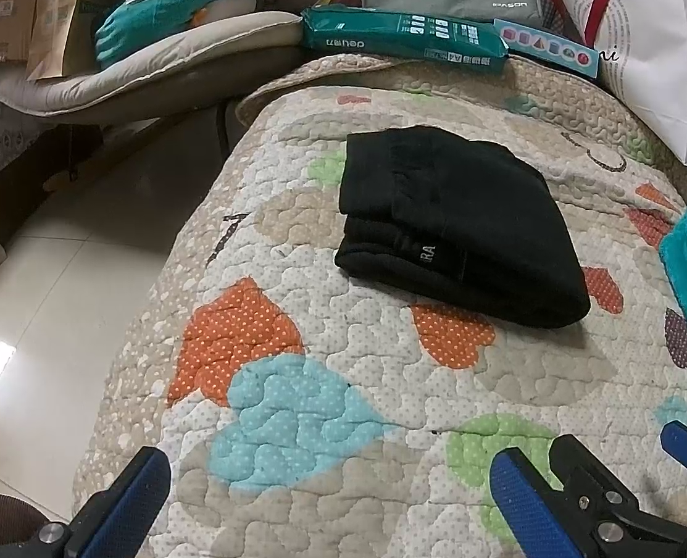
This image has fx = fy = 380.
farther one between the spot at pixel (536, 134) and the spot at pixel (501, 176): spot at pixel (536, 134)
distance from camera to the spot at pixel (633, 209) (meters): 0.373
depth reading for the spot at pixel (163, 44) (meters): 0.480
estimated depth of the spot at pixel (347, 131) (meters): 0.419
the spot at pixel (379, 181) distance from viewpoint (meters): 0.260
